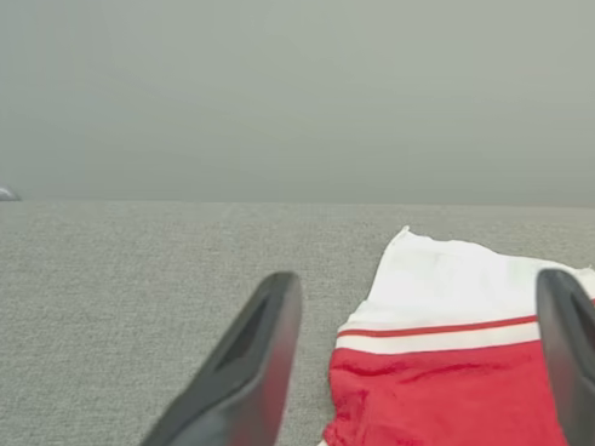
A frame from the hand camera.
How distant is the point at (302, 399) from the point at (404, 176) (metres)? Just the number. Answer: 0.430
Find the distance between the point at (63, 266) and the camera. (Unit: metres) Just the number. Answer: 0.352
What distance is the point at (425, 242) from the camera at (metres)? Just the number. Answer: 0.369
Work out how far the point at (19, 298) is from the camera's viewpoint. (Unit: metres) Just the number. Answer: 0.322
Find the distance between the point at (302, 399) and the camera. (Unit: metres) Just the number. Answer: 0.255
is the point at (404, 176) closer than 1.2 m to the camera Answer: yep
the depth at the point at (78, 405) (metres)? Just the number. Answer: 0.256
Looking at this photo, what's the depth of the point at (343, 53) (metres)? Just the number. Answer: 0.588
